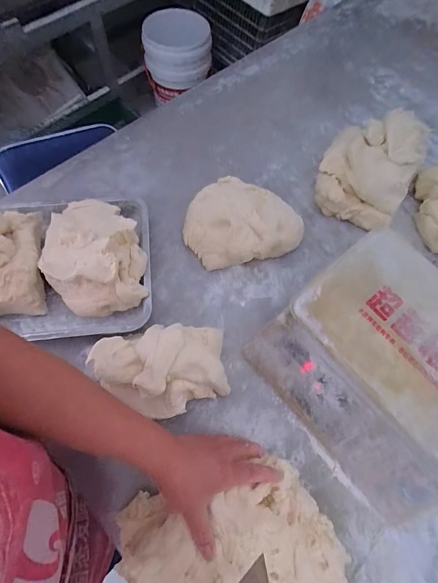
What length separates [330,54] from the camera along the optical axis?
2.677 ft

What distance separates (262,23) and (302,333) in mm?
1540

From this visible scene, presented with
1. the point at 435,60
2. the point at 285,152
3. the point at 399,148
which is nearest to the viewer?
the point at 399,148

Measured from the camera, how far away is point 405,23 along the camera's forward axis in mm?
872

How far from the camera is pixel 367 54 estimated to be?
827mm

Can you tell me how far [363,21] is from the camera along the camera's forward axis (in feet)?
3.010

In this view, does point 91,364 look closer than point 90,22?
Yes

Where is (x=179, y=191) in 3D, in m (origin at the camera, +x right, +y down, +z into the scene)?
(-0.081, -0.204, 0.642)

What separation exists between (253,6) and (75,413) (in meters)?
1.647

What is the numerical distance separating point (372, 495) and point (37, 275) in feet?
1.999

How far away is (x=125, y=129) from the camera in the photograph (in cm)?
72.8

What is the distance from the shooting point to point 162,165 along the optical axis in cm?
67.7

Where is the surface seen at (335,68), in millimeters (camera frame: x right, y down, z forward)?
(297, -567, 802)

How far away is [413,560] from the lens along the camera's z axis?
44.3cm

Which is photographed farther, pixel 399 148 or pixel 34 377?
pixel 399 148

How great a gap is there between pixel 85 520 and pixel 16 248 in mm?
477

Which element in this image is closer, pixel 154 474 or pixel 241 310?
pixel 154 474

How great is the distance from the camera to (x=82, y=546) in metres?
0.524

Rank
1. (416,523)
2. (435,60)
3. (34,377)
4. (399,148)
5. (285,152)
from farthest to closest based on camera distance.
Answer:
(435,60), (285,152), (399,148), (416,523), (34,377)

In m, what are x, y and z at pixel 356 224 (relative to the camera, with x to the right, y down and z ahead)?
(0.271, -0.132, 0.622)

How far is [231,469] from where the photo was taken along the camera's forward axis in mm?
378

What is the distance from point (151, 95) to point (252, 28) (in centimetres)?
64.1

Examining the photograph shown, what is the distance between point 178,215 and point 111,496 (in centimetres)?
47.0
